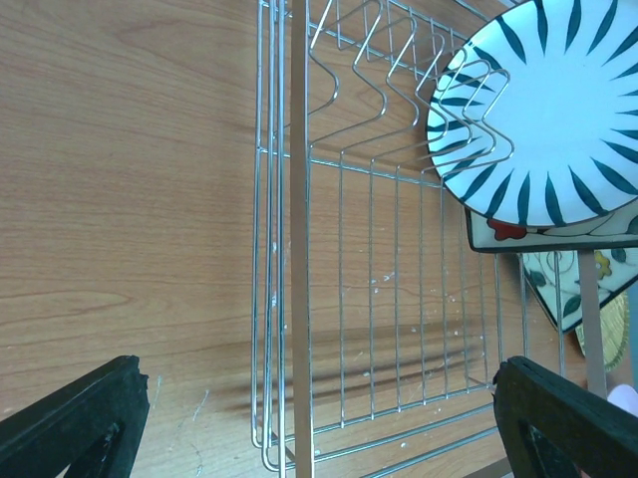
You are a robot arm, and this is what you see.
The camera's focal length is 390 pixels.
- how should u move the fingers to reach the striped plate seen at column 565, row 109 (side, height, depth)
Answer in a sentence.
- In gripper coordinates, the offset from the fingertips to the striped plate is 20.6 cm right, 3.6 cm up and 27.2 cm forward.
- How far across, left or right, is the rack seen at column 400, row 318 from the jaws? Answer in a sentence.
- The left-right offset of the rack with respect to the end effector is 7.4 cm right.
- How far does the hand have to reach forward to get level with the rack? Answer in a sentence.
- Looking down the gripper's axis, the fingertips are behind the rack by 22.5 cm.
